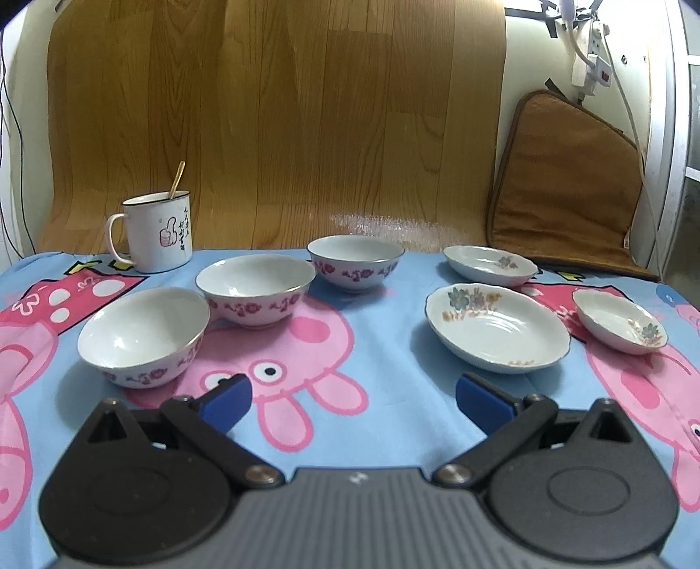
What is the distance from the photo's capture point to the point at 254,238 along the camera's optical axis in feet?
1.38

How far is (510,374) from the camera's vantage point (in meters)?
0.20

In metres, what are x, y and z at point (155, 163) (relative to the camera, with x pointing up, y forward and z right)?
(0.209, 0.392, -0.306)

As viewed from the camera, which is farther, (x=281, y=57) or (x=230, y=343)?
(x=281, y=57)

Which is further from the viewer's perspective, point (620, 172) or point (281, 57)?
point (620, 172)

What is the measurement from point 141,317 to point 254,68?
0.36m

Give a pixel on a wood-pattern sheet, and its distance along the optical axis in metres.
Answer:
(280, 122), 0.394 metres

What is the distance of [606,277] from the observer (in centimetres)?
39.9

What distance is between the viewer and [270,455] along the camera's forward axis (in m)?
0.14

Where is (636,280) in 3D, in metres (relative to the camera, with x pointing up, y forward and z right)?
(0.034, 0.391, 0.460)

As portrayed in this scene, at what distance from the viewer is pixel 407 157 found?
1.436 ft

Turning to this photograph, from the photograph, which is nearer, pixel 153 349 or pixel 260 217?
pixel 153 349

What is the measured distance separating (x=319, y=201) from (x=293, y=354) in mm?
298

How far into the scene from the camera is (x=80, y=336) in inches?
5.75

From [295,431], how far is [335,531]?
12.0cm

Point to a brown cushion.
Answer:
[564, 184]

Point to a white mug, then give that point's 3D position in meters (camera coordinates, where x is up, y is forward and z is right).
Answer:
(158, 231), at (0.078, 0.310, -0.224)

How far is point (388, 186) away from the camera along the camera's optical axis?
45.5cm

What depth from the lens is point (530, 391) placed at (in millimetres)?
189

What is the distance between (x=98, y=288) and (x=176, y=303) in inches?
6.91
